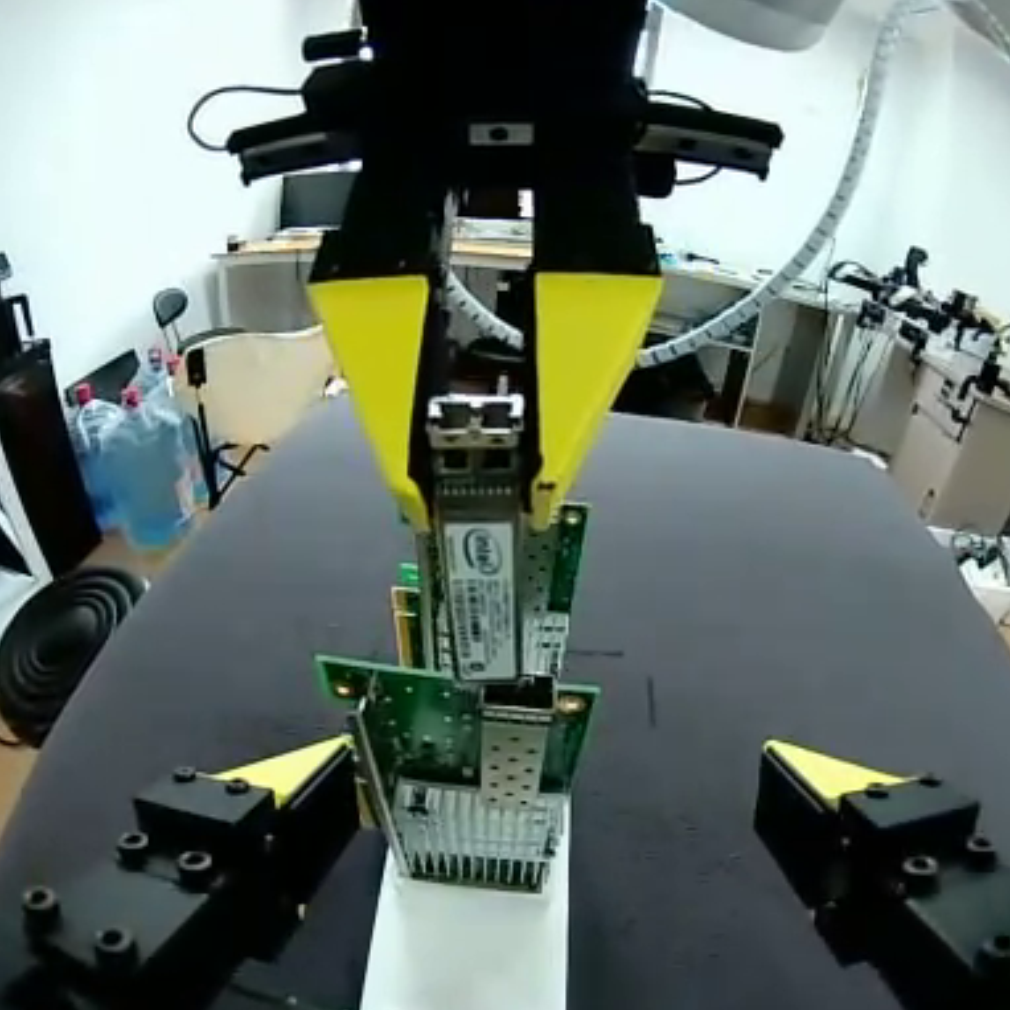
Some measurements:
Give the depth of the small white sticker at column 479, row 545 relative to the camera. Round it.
11 cm

